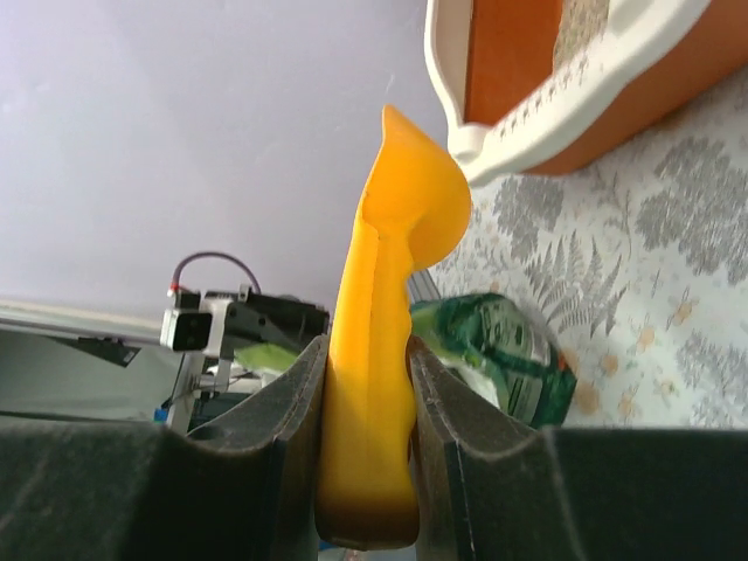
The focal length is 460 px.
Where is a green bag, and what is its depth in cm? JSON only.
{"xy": [484, 339], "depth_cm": 44.0}
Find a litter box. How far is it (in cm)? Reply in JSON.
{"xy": [533, 59], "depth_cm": 53.3}
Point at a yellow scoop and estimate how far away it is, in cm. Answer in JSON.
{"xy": [414, 205], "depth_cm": 18.2}
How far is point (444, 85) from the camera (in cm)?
47.0
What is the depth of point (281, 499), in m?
0.06
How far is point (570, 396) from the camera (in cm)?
42.1
